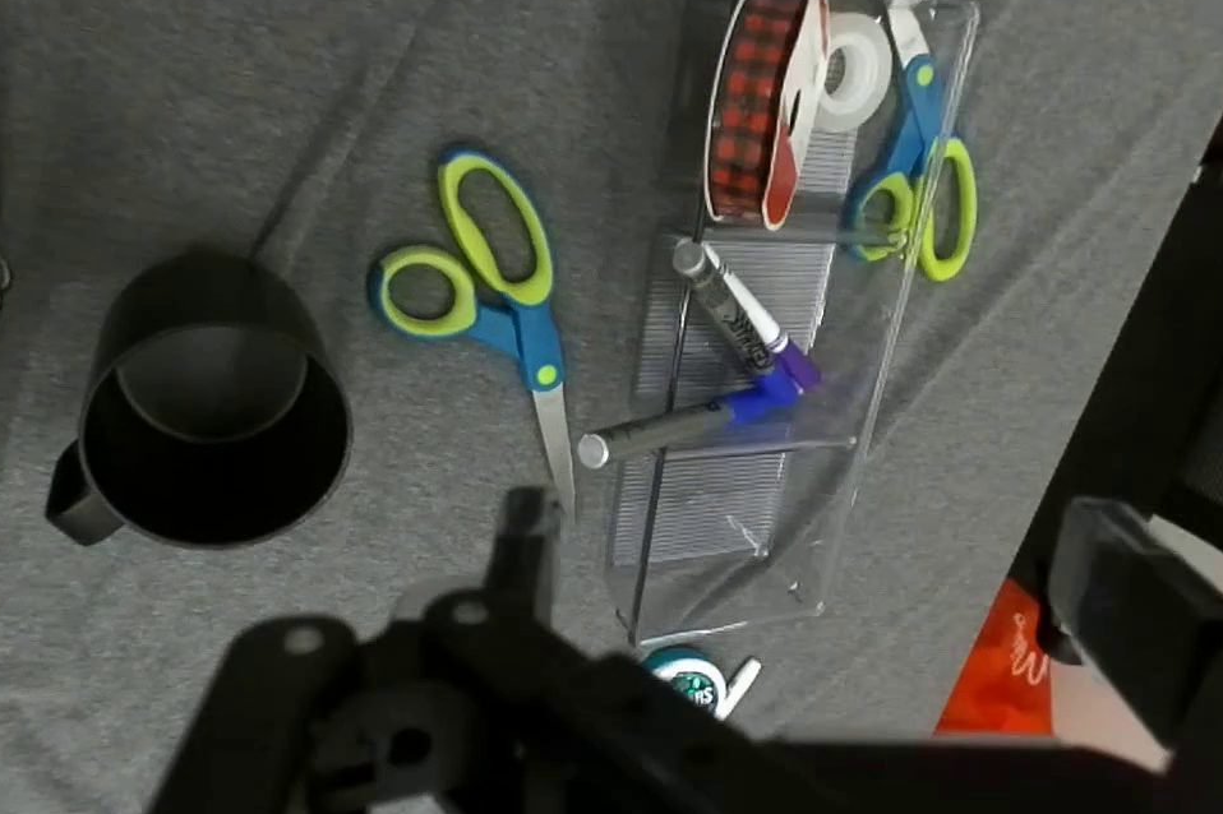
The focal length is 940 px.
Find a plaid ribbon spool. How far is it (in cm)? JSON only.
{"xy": [770, 15], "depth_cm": 36.8}
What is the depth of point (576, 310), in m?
0.465
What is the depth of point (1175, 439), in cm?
126.9
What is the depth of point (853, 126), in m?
0.464
